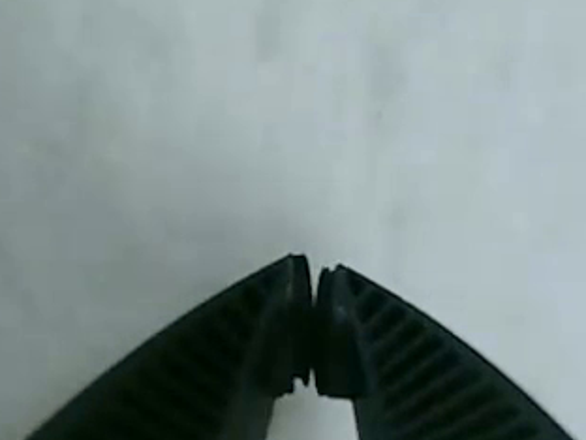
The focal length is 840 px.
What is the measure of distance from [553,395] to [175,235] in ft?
0.254

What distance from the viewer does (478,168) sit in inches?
6.23

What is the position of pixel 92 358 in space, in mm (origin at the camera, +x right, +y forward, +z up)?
(-35, 153, -24)

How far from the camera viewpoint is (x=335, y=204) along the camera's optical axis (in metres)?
0.156

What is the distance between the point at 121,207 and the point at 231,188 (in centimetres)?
2.0

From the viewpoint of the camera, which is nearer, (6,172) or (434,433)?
(434,433)

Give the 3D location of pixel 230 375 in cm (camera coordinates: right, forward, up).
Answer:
(-0.8, 10.8, -1.9)

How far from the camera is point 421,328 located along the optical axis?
116mm

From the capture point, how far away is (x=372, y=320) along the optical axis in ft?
0.391

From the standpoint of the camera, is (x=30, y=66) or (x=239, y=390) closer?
(x=239, y=390)

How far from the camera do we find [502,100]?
0.158 metres

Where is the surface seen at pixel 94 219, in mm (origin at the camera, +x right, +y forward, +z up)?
(-35, 153, 0)

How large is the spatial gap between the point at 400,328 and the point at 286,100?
2.19 inches

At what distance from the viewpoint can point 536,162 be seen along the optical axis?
0.159m

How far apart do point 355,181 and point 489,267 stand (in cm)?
3.0

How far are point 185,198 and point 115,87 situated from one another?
0.023m

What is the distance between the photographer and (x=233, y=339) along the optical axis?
0.378ft

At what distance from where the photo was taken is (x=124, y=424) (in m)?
0.100

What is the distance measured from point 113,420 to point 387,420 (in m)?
0.032

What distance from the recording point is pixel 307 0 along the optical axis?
156 mm

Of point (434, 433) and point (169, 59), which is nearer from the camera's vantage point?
point (434, 433)
